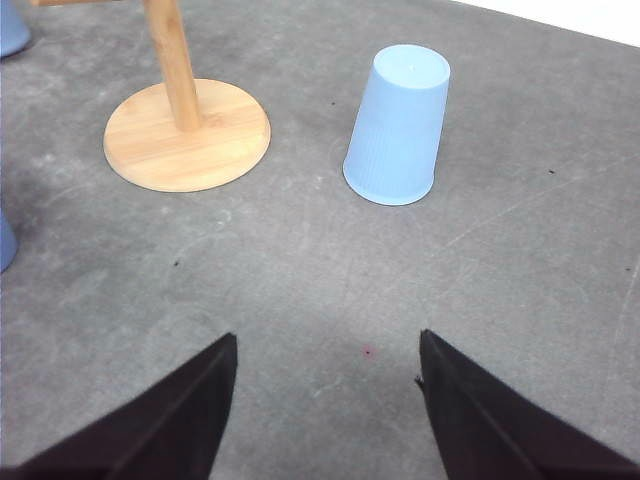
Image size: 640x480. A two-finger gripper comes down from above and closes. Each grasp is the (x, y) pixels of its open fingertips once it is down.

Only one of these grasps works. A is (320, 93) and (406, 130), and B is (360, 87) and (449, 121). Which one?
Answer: B

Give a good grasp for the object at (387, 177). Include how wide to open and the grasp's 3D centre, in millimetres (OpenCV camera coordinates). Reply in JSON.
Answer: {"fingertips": [[349, 97], [457, 117]], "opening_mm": 84, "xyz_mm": [57, -101, 350]}

